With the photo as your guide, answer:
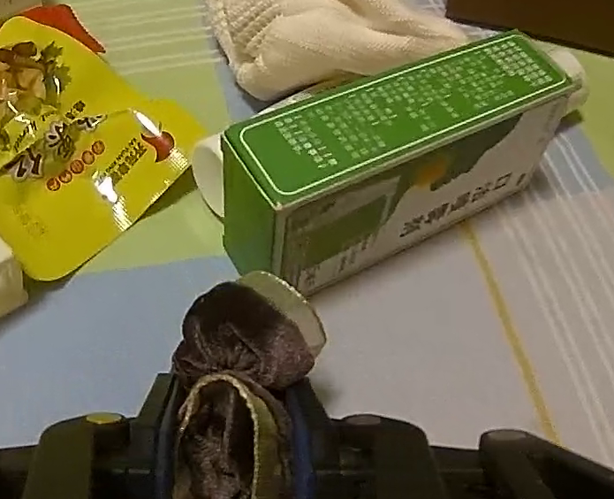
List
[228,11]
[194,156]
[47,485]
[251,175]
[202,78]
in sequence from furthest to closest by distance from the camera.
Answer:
[202,78] > [228,11] > [194,156] > [251,175] > [47,485]

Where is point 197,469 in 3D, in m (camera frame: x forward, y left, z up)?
(0.123, 0.021, -0.043)

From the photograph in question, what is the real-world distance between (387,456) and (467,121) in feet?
0.384

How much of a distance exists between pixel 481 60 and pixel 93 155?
0.136 meters

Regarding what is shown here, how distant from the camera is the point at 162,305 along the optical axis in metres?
0.207

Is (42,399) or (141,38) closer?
(42,399)

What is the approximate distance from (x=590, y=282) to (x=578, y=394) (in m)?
0.045

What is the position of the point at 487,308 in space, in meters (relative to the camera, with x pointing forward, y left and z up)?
(0.217, -0.061, -0.020)

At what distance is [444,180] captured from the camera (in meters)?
0.201

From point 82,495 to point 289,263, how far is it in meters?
0.115

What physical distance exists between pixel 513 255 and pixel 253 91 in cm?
11.4

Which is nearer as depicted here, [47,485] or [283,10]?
[47,485]

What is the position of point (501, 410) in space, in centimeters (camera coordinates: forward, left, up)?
(19.6, -6.1, -5.0)

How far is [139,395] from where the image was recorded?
0.189 metres

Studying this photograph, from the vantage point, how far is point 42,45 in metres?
0.232

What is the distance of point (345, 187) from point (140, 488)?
9.8 centimetres

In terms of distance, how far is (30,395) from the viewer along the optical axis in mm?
185

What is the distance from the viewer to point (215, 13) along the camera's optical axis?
262 millimetres

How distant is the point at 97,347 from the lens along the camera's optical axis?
7.74 inches

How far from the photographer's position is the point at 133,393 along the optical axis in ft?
0.622

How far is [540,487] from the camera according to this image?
8.2 centimetres

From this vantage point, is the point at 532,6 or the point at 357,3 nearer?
the point at 357,3

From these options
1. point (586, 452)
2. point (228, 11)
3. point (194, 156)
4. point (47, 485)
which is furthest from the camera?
point (228, 11)
